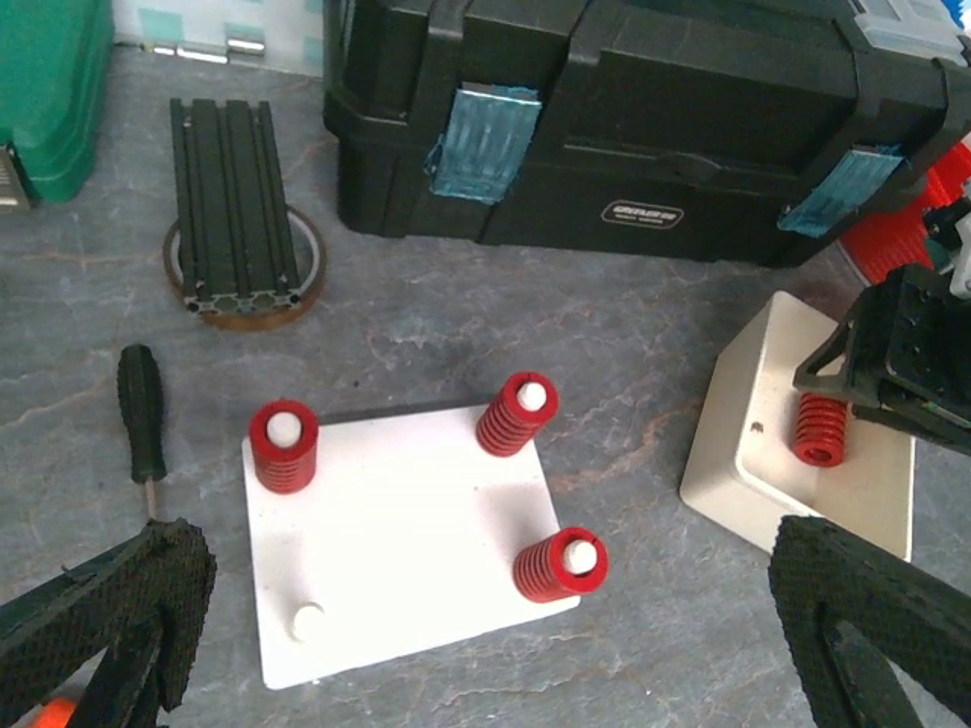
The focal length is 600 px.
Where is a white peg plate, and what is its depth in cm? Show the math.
Pixel: (402, 546)
Endpoints: (253, 567), (548, 489)
Span in the image = √((548 − 253)² + (567 − 489)²) = 305 px
Real span ≈ 15.8 cm
Distance = focal length × real span / span in the image = 600 × 15.8 / 305 = 31.1 cm
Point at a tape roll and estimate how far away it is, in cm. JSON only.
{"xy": [313, 258], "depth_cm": 36.3}
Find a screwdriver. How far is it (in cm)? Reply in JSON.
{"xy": [141, 410], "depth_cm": 29.1}
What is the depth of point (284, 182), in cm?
39.9
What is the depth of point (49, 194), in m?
0.329
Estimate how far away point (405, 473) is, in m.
0.320
